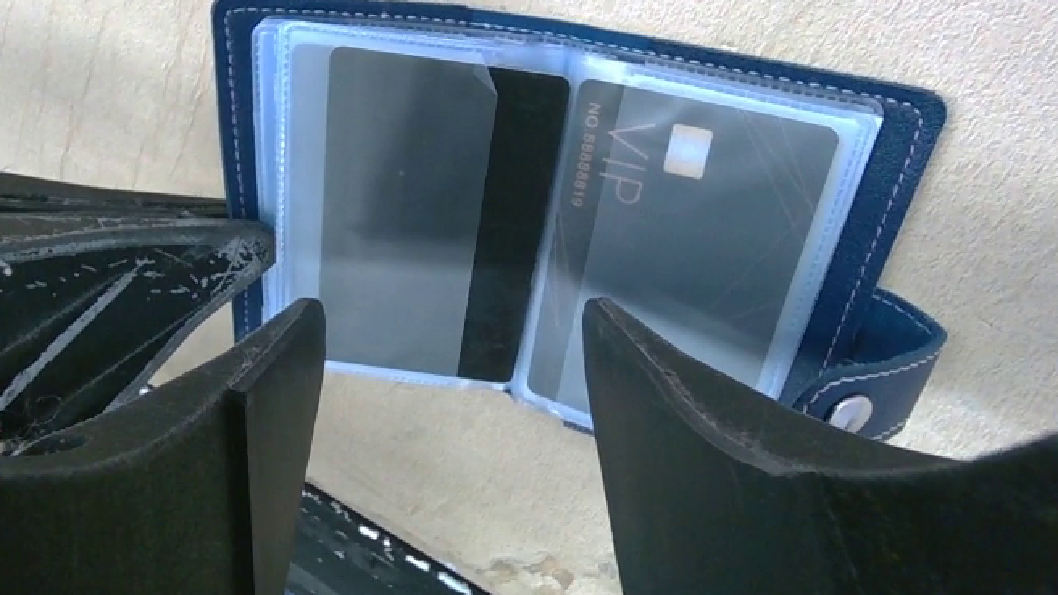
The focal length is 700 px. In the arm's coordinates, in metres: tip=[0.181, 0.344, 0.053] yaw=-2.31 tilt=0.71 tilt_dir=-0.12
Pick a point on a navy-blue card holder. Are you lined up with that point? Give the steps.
Navy-blue card holder: pixel (907, 147)
Spot straight below the gripper: (504, 268)
Error right in the picture ≈ 0.080 m
Error up in the picture ≈ 0.037 m
Picture right, in the arm's axes = (cos(yaw), sin(yaw)) = (cos(-2.31), sin(-2.31)) = (-0.674, -0.739)
Picture up, in the arm's axes = (-sin(yaw), cos(yaw)) = (0.739, -0.674)
Move = error right · picture right + error up · picture up = 0.080 · (-0.674, -0.739) + 0.037 · (0.739, -0.674) = (-0.027, -0.084) m
Target = tip + move = (0.181, 0.344) + (-0.027, -0.084) = (0.154, 0.260) m
Distance to move = √((-0.027)² + (-0.084)²) = 0.088 m
Lined up (within 0.02 m)? 0.088 ≥ 0.02, so no
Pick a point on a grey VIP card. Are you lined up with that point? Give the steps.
Grey VIP card: pixel (708, 229)
Spot straight below the gripper: (504, 268)
Error right in the picture ≈ 0.046 m
Error up in the picture ≈ 0.016 m
Picture right, in the arm's axes = (cos(yaw), sin(yaw)) = (cos(-2.31), sin(-2.31)) = (-0.674, -0.739)
Picture up, in the arm's axes = (-sin(yaw), cos(yaw)) = (0.739, -0.674)
Move = error right · picture right + error up · picture up = 0.046 · (-0.674, -0.739) + 0.016 · (0.739, -0.674) = (-0.019, -0.045) m
Target = tip + move = (0.181, 0.344) + (-0.019, -0.045) = (0.162, 0.299) m
Distance to move = √((-0.019)² + (-0.045)²) = 0.049 m
Lined up (within 0.02 m)? 0.049 ≥ 0.02, so no
